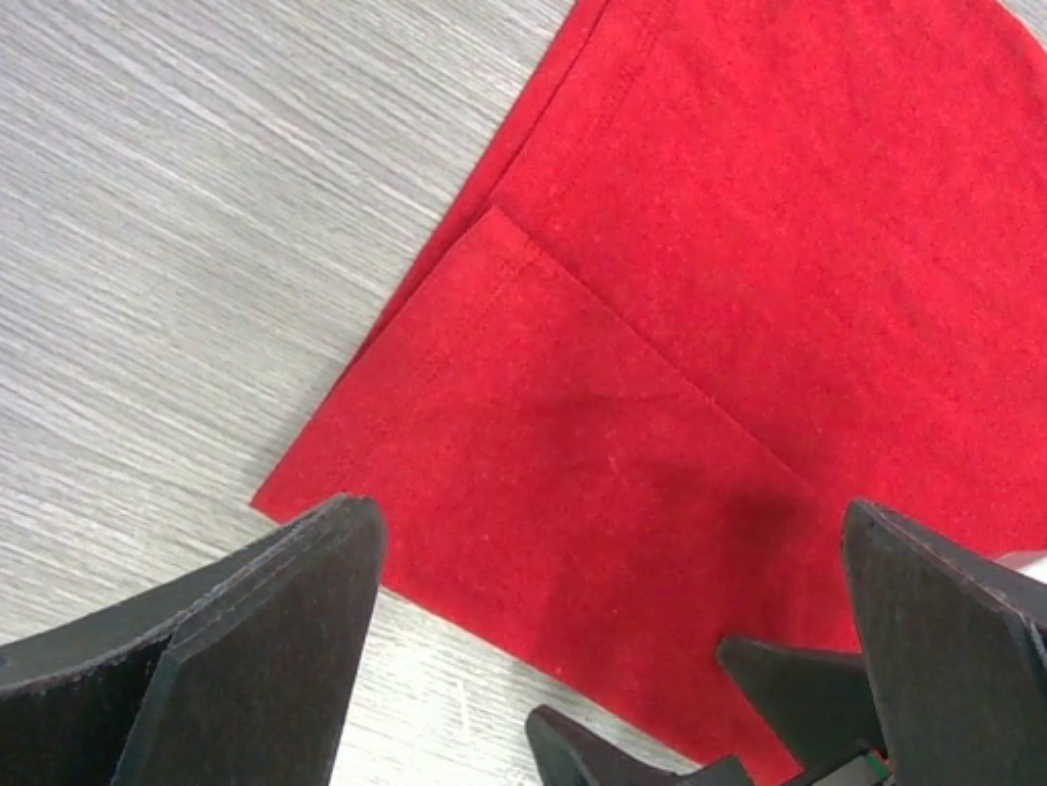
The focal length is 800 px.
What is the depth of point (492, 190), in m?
0.313
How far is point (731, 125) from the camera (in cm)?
34.2
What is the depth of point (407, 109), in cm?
30.5
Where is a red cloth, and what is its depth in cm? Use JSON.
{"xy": [796, 246], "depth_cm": 35.1}
